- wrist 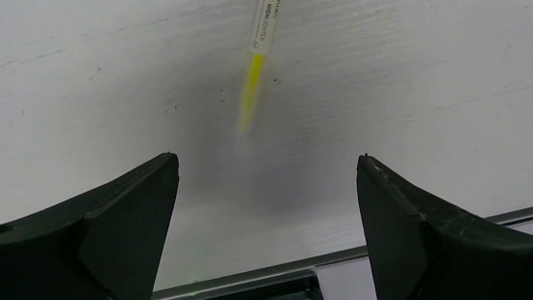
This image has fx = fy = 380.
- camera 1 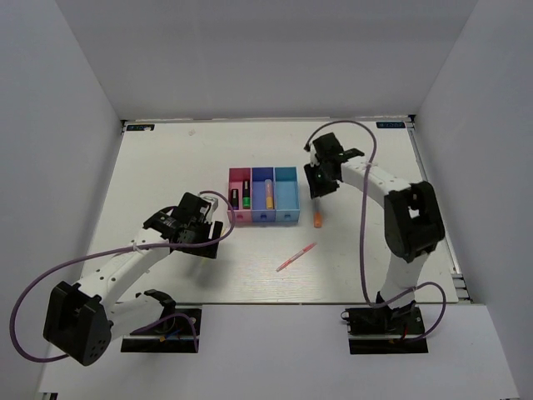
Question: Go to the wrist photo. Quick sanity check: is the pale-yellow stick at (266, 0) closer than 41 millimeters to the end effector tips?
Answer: No.

